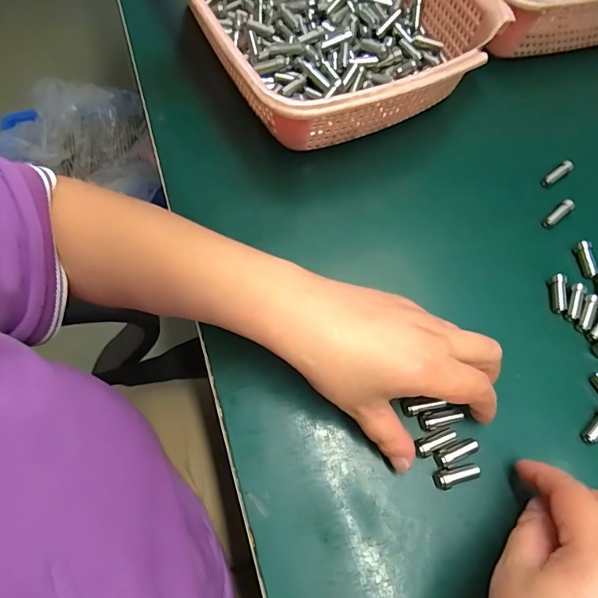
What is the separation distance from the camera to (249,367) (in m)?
0.30

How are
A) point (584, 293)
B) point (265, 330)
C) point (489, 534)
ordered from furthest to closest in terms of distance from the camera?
point (584, 293), point (489, 534), point (265, 330)

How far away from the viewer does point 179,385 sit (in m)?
0.48

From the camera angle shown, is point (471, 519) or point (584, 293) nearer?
point (471, 519)

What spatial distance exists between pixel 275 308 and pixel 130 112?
39.67 inches

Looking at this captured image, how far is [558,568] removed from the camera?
0.20 m

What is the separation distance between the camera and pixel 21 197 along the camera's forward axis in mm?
252

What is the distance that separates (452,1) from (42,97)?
3.331 feet

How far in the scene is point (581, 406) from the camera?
29.8 centimetres

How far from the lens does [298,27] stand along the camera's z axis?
38.5cm

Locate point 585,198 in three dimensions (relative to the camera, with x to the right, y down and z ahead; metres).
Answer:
(0.231, -0.081, 0.360)

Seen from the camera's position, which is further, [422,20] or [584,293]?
[422,20]

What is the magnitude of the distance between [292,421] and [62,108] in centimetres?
108.9

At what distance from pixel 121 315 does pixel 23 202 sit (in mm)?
182

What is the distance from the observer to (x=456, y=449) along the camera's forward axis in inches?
10.88

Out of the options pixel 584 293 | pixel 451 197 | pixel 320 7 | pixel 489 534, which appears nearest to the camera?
pixel 489 534

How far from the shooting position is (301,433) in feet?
0.93

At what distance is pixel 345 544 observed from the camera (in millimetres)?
259

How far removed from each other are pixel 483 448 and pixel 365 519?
0.09 m

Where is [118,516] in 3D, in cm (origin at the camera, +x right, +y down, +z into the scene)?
(-9.3, 11.2, 22.9)

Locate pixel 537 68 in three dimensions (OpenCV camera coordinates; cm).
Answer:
(22.5, -21.7, 41.9)

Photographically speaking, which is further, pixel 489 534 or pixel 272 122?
pixel 272 122
